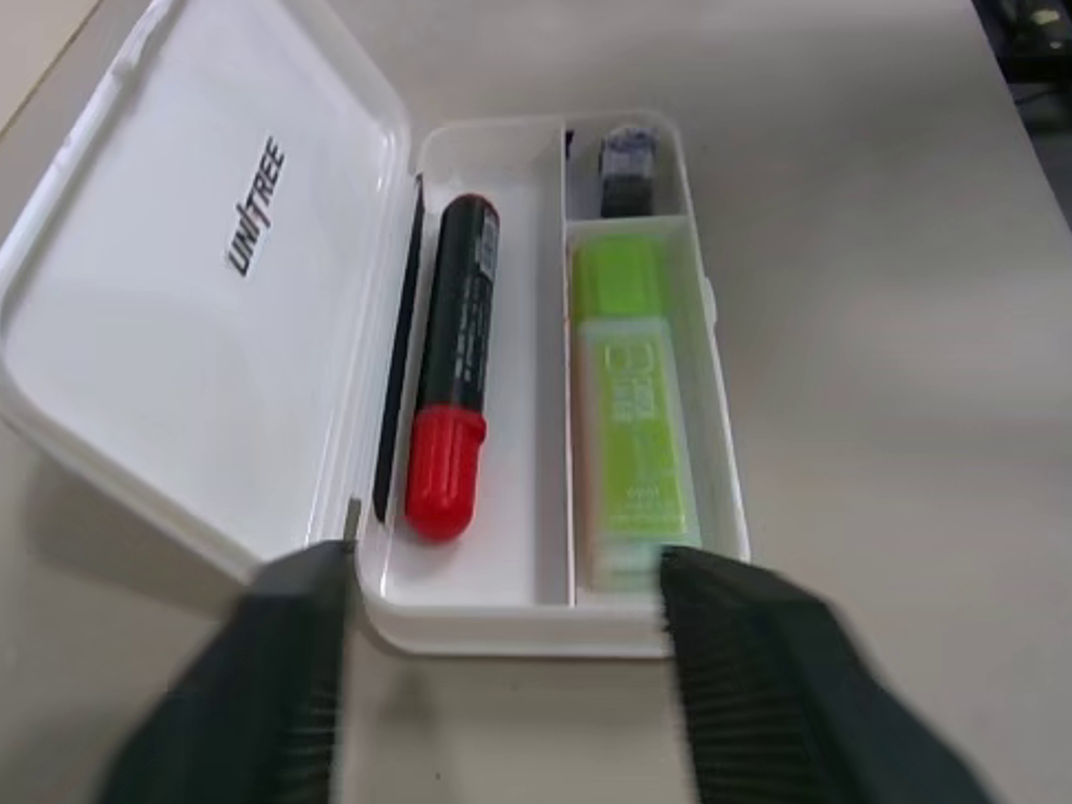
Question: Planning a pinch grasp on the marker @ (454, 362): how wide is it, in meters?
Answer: 0.016 m

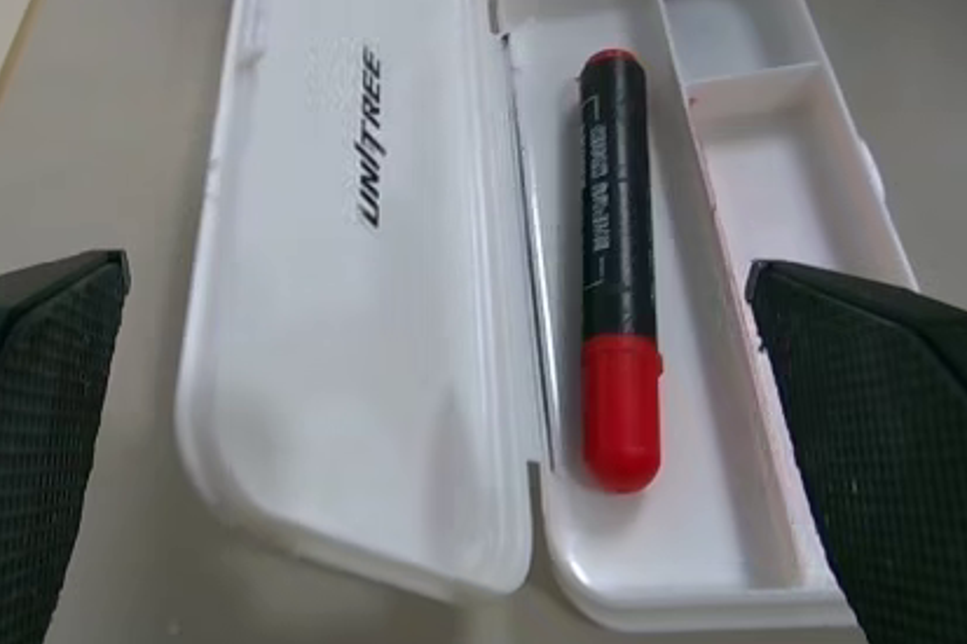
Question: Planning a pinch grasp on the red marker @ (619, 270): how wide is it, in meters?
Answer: 0.016 m

